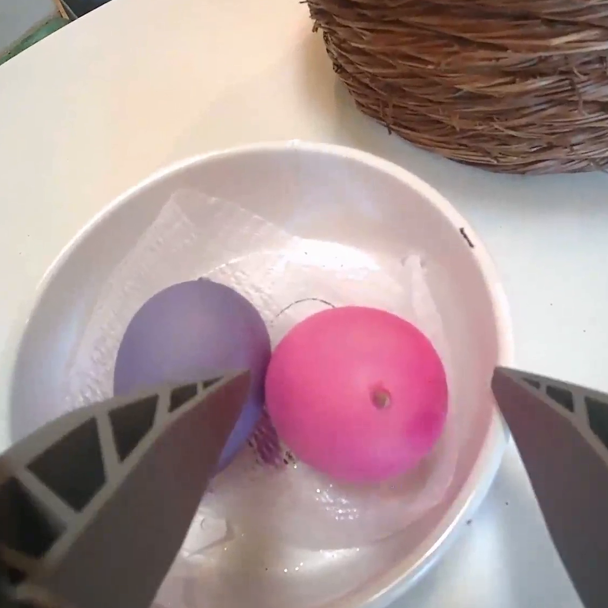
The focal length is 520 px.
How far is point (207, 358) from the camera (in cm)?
12.7
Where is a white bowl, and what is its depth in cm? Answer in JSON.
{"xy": [321, 191], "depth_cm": 17.6}
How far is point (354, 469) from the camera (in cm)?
10.9
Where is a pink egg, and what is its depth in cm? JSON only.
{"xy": [354, 377], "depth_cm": 11.0}
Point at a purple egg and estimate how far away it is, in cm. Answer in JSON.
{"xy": [196, 332], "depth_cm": 12.9}
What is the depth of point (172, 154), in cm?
24.7
